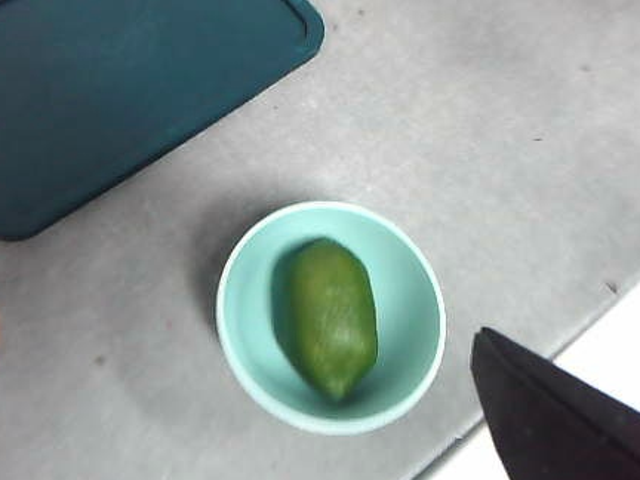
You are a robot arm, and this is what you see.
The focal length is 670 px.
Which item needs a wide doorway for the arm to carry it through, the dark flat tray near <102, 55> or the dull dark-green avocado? The dark flat tray.
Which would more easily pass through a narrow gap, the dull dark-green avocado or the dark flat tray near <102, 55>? The dull dark-green avocado.
